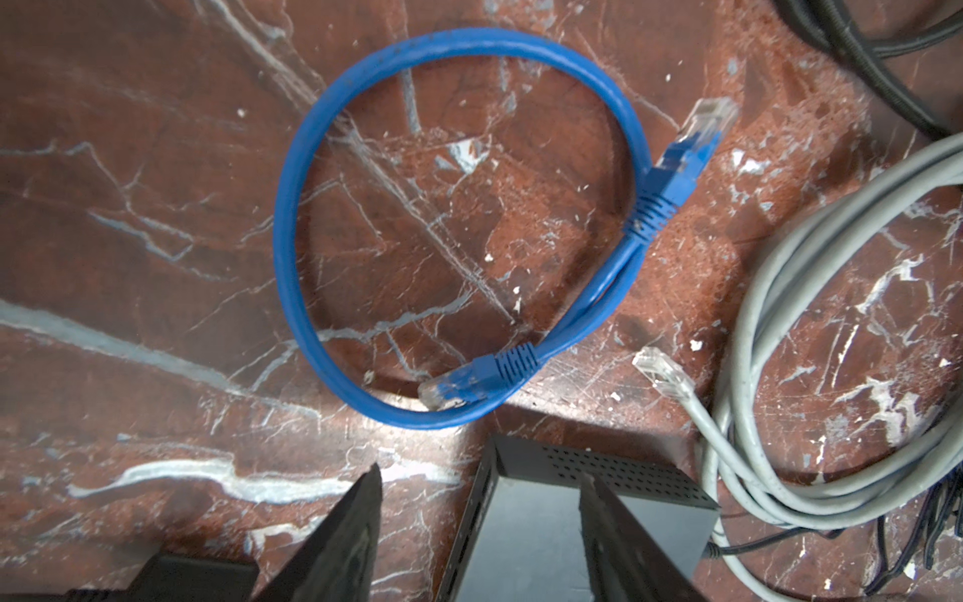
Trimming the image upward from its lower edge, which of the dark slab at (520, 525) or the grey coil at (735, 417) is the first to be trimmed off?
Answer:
the dark slab
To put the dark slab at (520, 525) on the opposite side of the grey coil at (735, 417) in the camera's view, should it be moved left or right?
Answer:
right
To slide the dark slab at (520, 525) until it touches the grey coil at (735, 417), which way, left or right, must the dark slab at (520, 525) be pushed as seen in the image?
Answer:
right
